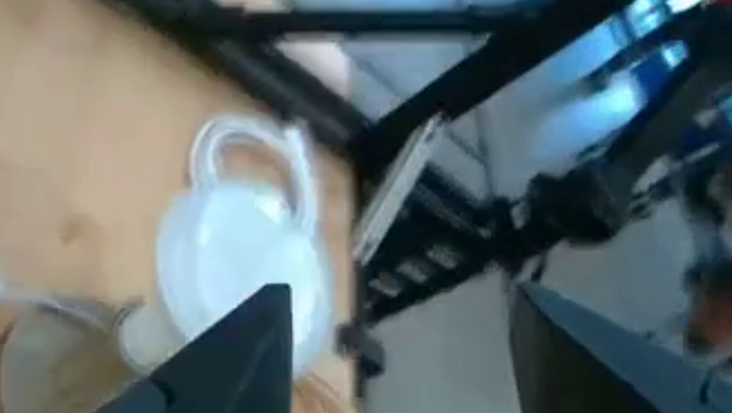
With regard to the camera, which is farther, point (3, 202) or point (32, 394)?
point (3, 202)

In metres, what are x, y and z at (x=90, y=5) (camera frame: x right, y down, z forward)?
(-0.221, -0.161, 0.561)

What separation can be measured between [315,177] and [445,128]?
14.1 centimetres

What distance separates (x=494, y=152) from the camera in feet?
11.072

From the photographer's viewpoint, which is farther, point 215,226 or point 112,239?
point 112,239

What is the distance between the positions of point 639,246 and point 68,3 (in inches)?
155.03

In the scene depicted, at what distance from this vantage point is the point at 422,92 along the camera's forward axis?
688 millimetres

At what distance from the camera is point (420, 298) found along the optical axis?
0.897 meters

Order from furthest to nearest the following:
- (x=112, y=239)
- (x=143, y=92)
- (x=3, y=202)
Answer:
(x=143, y=92) > (x=112, y=239) > (x=3, y=202)

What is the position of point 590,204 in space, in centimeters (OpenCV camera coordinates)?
(24.2, -0.3, 79.7)

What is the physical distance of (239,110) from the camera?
0.648m

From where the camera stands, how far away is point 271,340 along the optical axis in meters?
0.086

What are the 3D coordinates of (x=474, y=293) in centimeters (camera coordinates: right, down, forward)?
(37.7, 30.5, 258.1)

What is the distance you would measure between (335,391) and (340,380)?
16 millimetres

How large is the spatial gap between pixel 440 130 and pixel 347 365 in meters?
0.247

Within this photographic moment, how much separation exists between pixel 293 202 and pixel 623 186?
373mm

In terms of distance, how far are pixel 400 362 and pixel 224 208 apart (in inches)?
71.45

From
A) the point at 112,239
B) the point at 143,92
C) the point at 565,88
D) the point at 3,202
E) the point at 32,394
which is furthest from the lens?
the point at 565,88

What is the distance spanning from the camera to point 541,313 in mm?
96

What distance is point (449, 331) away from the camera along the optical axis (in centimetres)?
234.2

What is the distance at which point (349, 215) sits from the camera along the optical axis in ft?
2.290

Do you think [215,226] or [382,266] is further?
[382,266]

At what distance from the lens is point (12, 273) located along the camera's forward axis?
40.7cm
